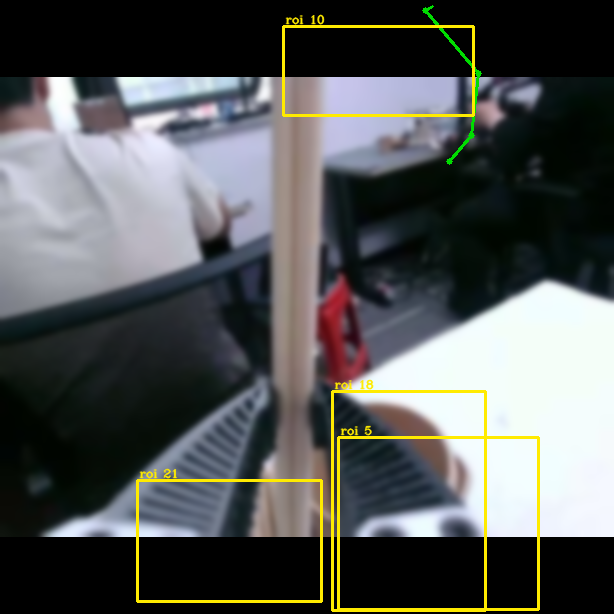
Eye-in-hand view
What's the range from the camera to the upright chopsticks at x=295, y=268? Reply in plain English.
11 cm or so.
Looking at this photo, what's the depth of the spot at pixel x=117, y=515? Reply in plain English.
8 cm.
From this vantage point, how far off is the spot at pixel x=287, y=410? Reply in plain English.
The depth is 13 cm.
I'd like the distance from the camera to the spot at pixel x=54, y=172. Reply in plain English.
It's 59 cm away.
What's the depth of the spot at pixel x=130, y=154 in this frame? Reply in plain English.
64 cm, roughly.
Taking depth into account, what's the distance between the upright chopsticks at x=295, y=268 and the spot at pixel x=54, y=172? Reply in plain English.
approx 60 cm
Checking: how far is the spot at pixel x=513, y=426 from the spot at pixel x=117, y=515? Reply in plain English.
Roughly 42 cm.
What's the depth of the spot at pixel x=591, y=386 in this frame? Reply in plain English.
45 cm or so.
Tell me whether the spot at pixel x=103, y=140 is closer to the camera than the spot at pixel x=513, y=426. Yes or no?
no
